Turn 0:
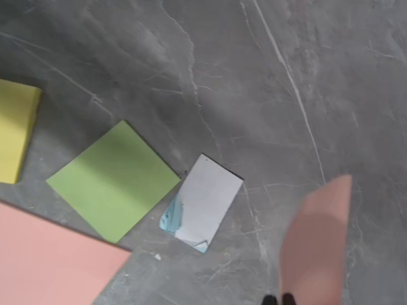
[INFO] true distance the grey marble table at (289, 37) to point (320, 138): 4.7 in
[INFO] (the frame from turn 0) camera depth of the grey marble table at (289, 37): 12.7 in
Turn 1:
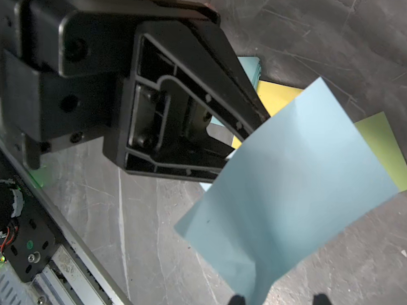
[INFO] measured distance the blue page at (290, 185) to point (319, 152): 0.7 in
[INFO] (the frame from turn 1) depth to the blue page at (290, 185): 4.4 in
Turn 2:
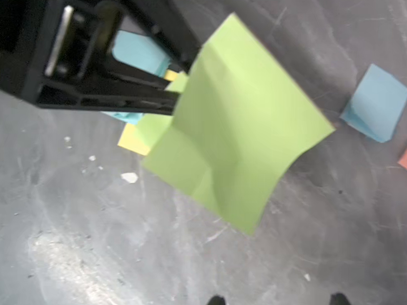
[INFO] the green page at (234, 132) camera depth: 5.3 in
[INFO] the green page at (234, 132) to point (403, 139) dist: 8.7 in
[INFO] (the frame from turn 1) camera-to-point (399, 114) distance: 9.4 in
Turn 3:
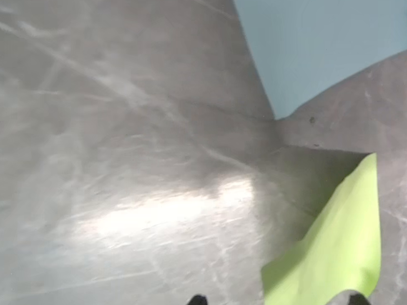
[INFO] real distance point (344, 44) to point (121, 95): 3.5 in
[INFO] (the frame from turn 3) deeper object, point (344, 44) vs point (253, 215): point (253, 215)
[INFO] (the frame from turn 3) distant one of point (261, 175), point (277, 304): point (277, 304)
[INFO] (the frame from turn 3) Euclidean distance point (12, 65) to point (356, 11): 4.9 in
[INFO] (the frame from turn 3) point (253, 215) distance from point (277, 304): 2.1 in
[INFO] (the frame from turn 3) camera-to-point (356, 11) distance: 3.8 in
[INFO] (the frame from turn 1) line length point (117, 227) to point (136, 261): 1.9 in
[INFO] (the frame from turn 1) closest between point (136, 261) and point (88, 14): point (88, 14)
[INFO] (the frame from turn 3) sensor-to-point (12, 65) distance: 4.6 in
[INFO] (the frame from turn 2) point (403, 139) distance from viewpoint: 9.8 in
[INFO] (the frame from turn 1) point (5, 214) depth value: 17.3 in
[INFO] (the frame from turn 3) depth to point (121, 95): 4.6 in
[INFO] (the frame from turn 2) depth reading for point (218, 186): 5.0 in
